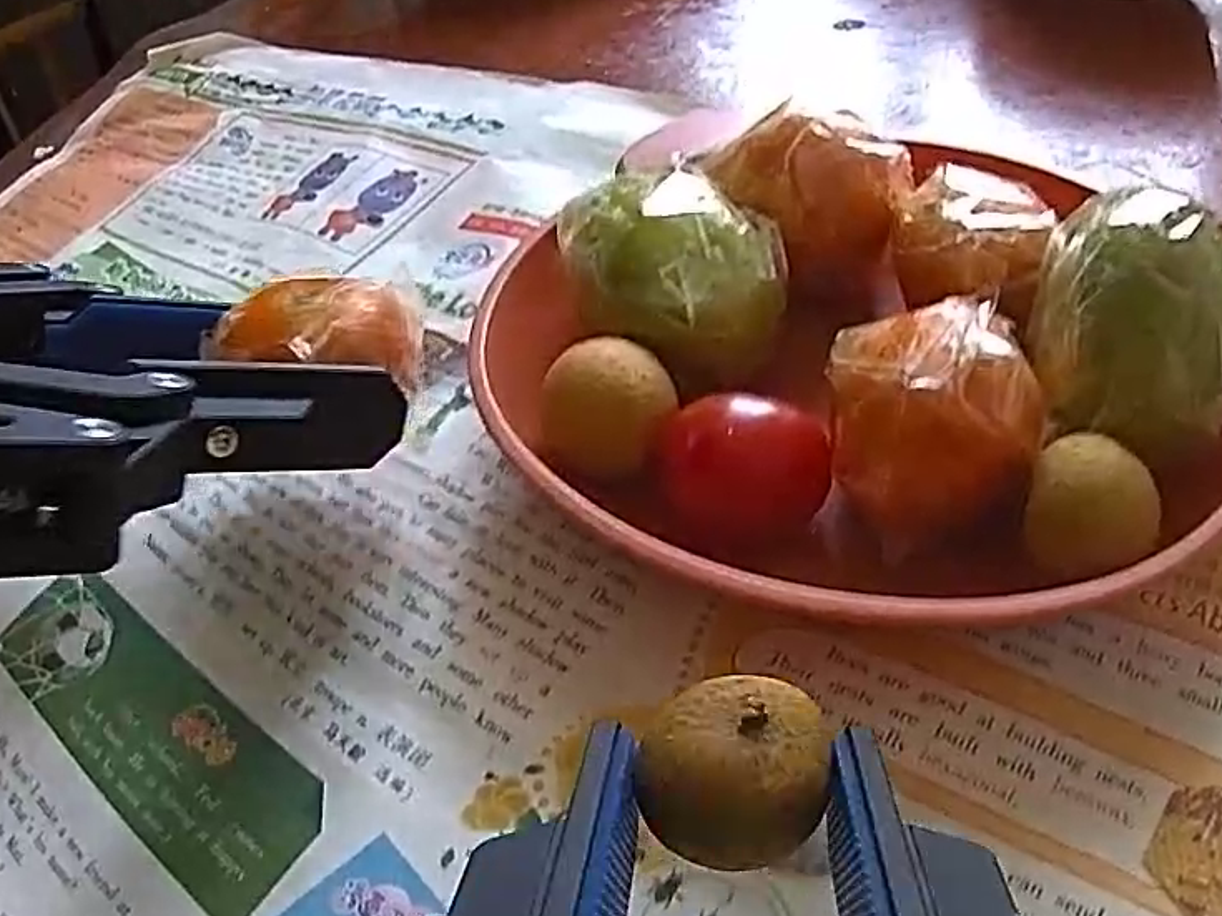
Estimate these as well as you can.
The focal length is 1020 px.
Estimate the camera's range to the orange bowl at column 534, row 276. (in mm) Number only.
214
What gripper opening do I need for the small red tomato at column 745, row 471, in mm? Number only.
30
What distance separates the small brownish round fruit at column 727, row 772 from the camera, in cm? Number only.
11.3
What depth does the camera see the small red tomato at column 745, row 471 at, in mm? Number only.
170
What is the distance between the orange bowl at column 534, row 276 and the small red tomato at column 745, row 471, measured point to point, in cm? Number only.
7.6
